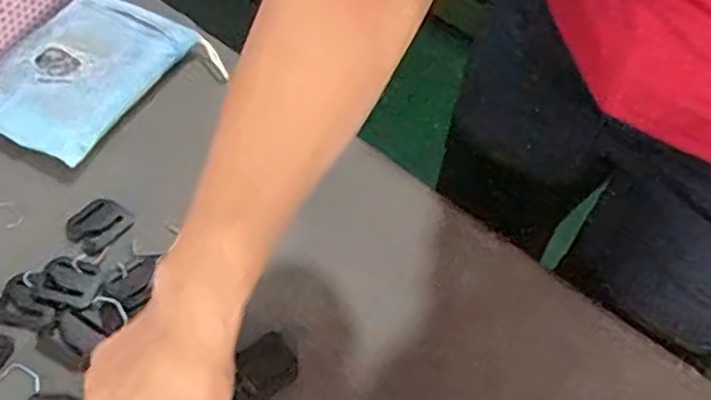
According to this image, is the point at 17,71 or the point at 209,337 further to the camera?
the point at 17,71

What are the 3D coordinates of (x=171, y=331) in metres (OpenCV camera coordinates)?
(-0.088, 0.063, 0.343)

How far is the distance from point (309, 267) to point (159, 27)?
253 mm

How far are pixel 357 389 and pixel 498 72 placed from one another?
281mm

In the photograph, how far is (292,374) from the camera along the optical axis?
456 mm

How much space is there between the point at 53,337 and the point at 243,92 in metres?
0.22

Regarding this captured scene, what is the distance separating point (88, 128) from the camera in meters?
0.53

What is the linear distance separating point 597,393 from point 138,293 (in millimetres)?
308

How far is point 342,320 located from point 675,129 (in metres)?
0.23

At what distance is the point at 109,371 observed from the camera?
13.91 inches

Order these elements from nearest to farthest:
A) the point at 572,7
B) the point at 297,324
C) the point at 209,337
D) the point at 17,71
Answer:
the point at 209,337, the point at 572,7, the point at 297,324, the point at 17,71

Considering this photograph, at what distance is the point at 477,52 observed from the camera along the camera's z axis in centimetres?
58.3

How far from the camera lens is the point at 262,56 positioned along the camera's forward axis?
34.0 centimetres

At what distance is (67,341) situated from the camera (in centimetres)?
44.9

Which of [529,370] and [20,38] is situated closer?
[529,370]

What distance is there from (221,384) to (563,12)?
0.29 m

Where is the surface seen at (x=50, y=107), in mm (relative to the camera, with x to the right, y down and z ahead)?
(-227, -69, 530)

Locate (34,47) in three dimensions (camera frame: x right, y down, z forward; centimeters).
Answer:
(-25.5, -12.1, 56.2)

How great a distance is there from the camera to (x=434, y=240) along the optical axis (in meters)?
0.52

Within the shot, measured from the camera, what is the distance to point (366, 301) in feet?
1.62

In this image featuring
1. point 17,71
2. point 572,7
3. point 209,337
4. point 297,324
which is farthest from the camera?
point 17,71

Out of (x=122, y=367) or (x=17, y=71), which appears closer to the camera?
(x=122, y=367)

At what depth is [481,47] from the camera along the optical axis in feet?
1.91
